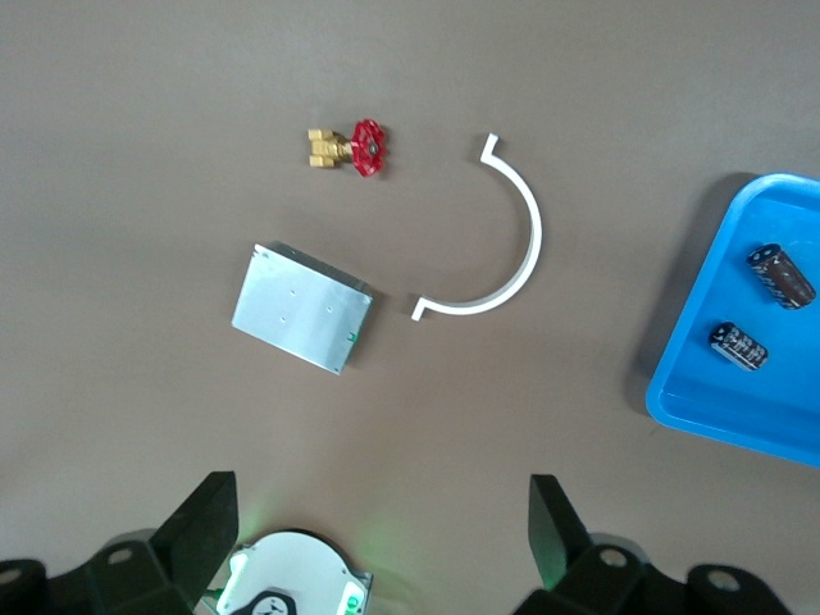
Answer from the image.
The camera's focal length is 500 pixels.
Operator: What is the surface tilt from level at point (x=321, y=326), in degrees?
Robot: approx. 1°
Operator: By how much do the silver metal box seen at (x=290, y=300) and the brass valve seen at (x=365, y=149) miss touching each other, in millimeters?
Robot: approx. 87 millimeters
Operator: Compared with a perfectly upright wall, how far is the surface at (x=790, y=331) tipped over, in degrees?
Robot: approx. 89°
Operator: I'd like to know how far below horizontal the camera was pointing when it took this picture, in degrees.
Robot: approx. 71°
